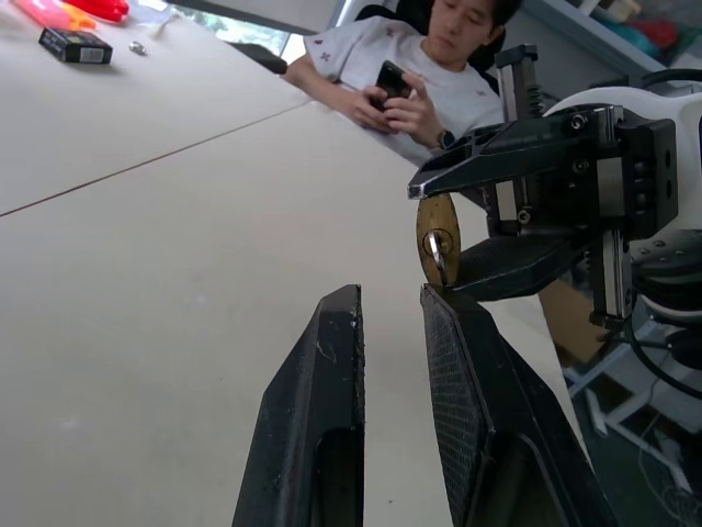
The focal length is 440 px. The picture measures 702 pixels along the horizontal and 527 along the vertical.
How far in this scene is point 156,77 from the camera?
454 millimetres

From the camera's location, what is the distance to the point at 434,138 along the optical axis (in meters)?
0.831

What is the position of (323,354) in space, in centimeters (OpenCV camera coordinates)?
(-0.4, 1.4, 6.9)

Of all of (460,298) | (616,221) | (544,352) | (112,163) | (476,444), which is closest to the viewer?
(476,444)

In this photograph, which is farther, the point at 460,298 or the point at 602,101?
the point at 602,101

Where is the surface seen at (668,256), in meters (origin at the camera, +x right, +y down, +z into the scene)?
(0.167, -0.004, 0.226)

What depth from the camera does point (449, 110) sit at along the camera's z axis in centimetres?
98.3

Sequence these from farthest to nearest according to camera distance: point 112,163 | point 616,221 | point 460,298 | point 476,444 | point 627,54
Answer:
1. point 627,54
2. point 112,163
3. point 616,221
4. point 460,298
5. point 476,444

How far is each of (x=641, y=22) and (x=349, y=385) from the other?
140.9 cm

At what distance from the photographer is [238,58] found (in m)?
0.678

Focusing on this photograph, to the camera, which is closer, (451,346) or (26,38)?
(451,346)

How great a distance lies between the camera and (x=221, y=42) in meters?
0.696

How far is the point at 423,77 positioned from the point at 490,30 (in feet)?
0.569

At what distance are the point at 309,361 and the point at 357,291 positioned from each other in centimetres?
2.9

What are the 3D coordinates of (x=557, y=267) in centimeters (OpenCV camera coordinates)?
(7.1, 0.1, 14.7)

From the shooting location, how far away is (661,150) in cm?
14.4

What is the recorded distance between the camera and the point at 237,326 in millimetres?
242

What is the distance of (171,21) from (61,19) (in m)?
0.243

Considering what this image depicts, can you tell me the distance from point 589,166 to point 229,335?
0.186m

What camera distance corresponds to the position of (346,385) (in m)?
0.064

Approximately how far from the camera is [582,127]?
0.472 ft

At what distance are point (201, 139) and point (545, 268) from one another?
34.3 centimetres

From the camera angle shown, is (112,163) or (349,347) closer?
(349,347)
